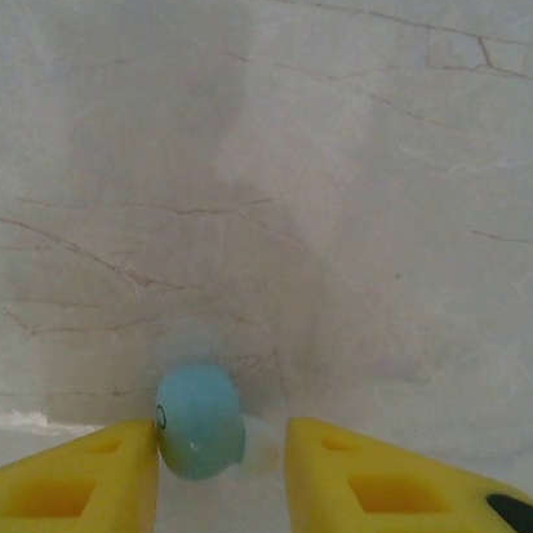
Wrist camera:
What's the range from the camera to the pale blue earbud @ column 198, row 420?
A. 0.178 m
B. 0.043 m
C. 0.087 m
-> C
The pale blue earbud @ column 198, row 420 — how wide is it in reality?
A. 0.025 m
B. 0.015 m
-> B
